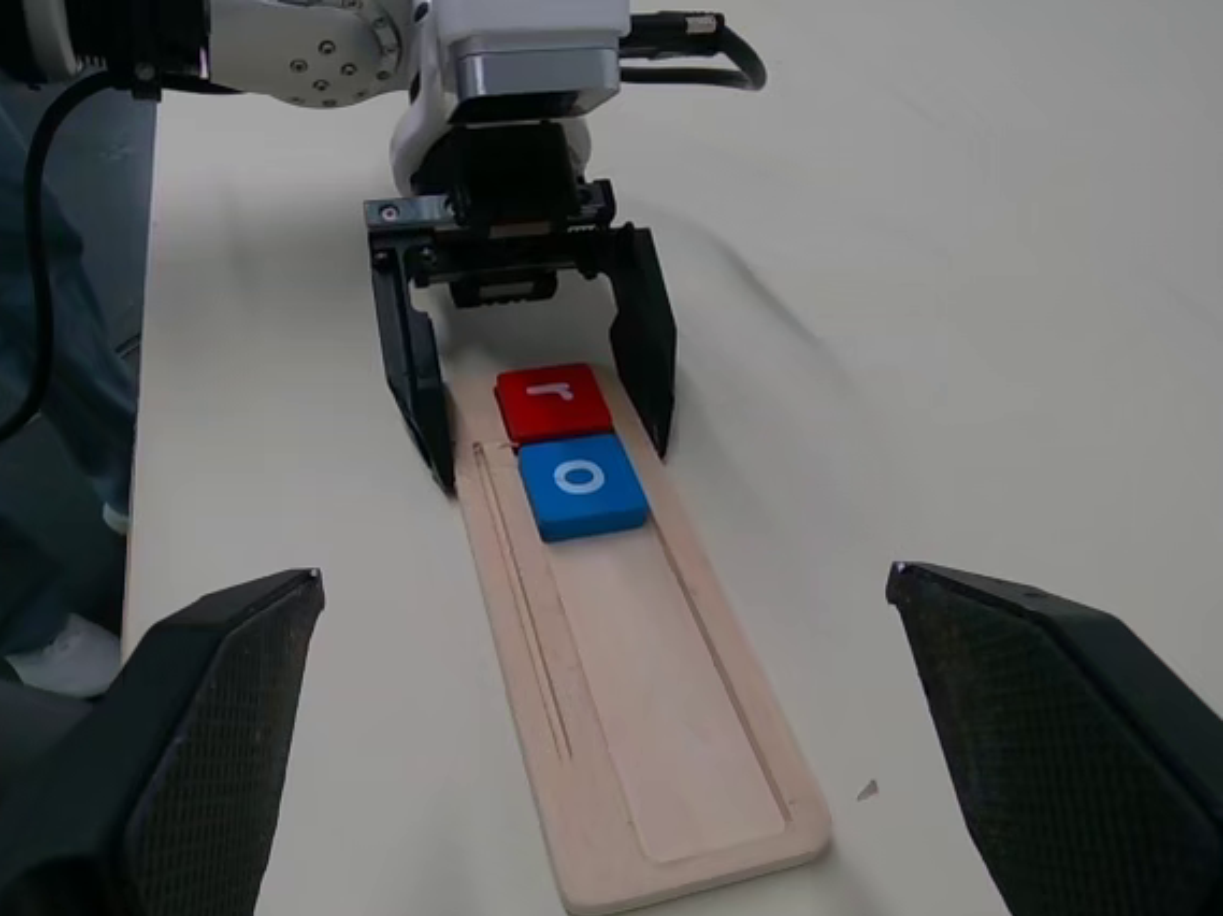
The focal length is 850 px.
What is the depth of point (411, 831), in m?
0.184
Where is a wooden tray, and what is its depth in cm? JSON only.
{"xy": [667, 768], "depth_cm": 19.2}
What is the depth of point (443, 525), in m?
0.241
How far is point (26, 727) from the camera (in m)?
0.342
